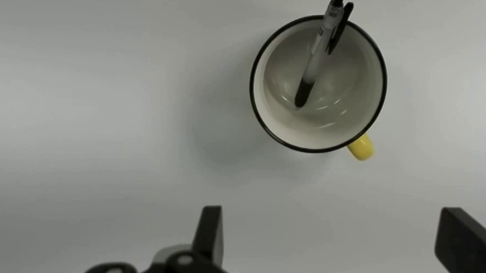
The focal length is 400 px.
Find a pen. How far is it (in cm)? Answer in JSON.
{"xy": [332, 17], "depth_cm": 24.8}
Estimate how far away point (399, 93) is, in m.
0.364
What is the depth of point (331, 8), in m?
0.243
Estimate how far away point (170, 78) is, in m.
0.374
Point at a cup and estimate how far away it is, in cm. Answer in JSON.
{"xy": [319, 127], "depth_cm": 33.3}
